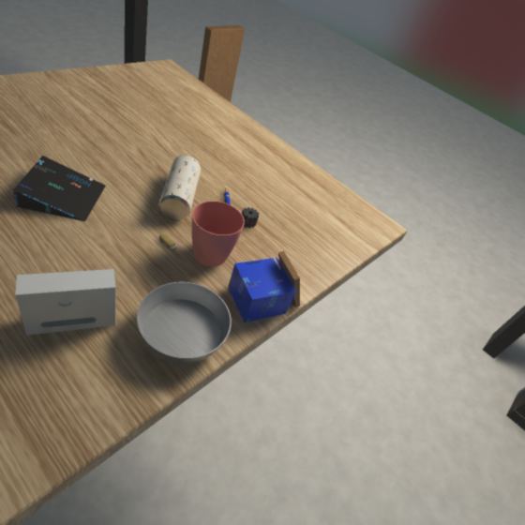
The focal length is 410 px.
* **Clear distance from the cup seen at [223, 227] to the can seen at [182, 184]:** 4.5cm
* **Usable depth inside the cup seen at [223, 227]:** 7.2cm
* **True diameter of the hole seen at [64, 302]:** 1.4cm
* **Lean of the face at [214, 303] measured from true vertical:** 17°
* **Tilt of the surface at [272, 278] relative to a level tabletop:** 0°
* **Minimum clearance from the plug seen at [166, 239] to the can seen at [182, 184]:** 4.1cm
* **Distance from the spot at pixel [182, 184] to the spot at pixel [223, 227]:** 10.7cm
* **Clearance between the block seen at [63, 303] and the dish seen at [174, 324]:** 2.6cm
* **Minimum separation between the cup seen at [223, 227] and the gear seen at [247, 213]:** 6.7cm
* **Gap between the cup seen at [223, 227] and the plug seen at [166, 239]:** 2.6cm
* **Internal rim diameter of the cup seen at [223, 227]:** 7.6cm
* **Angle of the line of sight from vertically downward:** 46°
